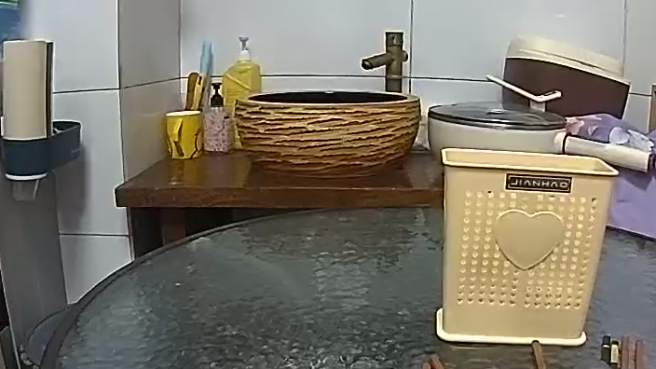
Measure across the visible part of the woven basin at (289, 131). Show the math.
Real span ≈ 35.1 cm
Edges: (239, 133), (416, 133)
Span in pixels = 416 - 239 = 177 px
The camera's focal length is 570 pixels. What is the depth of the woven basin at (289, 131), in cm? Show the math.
Depth = focal length · real span / span in pixels = 570 · 35.1 / 177 = 113.0 cm
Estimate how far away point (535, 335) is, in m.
0.476
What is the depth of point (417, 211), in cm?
89.3
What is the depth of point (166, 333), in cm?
49.7
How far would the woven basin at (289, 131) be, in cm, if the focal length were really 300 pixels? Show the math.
Depth = focal length · real span / span in pixels = 300 · 35.1 / 177 = 59.5 cm
